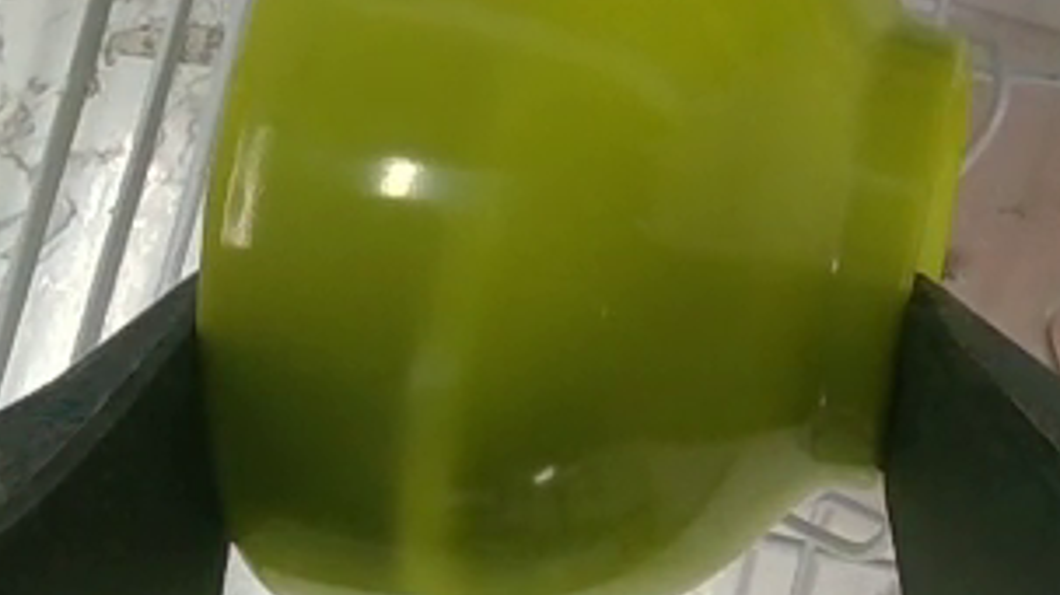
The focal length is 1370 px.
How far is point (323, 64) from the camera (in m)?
0.12
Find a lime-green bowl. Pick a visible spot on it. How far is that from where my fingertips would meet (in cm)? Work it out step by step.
Where the fingertips would meet: at (563, 310), depth ≈ 14.9 cm
Lime-green bowl: at (592, 141), depth ≈ 12.0 cm
Ahead = object depth - fingertip depth = 12.0 - 14.9 = -2.9 cm
Right of the fingertips ≈ 0.3 cm
Down from the fingertips ≈ -1.9 cm
Total distance = sqrt(ahead^2 + right^2 + down^2) = sqrt((-2.9)^2 + 0.3^2 + (-1.9)^2) = 3.5 cm
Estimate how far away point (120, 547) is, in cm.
10.0
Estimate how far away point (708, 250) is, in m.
0.12
